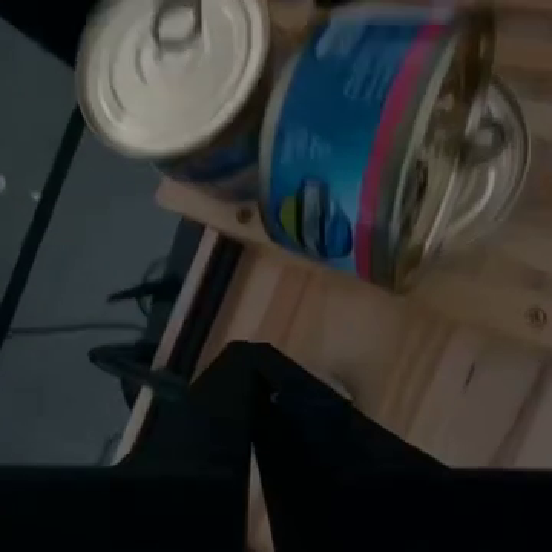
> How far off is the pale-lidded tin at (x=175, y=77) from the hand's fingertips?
5.3 inches
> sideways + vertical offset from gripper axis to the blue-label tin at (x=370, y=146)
1.2 inches to the right, 1.7 inches up
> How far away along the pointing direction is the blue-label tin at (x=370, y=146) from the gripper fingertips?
1.3 inches
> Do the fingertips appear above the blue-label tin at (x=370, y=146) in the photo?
no
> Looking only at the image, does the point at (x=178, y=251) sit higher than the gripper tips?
yes
